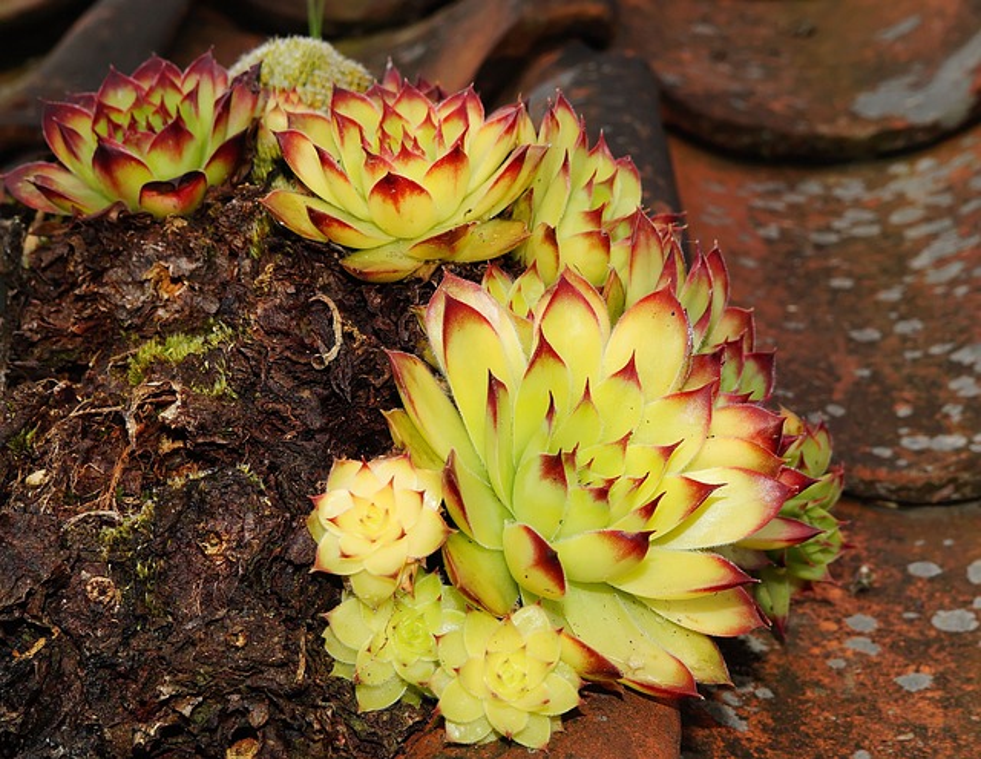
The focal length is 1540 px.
(1) Depth of the sempervivum rosette seen at (593, 474) from the viewer? In cm, please. Round it.
Solution: 29 centimeters
(2) Give me the longest visible dimension of the sempervivum rosette seen at (593, 474). In cm, please. Round it.
Solution: 9 centimeters
(3) Measure the width of the small succulent rosette seen at (408, 177) from the image. In cm, please. Round it.
Solution: 5 centimeters
